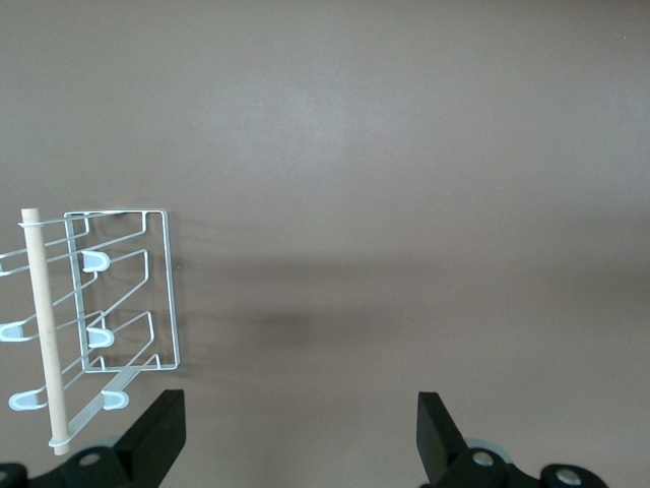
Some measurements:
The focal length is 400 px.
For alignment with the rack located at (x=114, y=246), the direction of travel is left.
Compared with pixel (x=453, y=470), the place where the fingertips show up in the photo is higher.
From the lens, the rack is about 505 mm away.
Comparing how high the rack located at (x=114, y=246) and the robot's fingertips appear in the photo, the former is higher.
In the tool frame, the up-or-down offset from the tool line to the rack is 35 mm up.
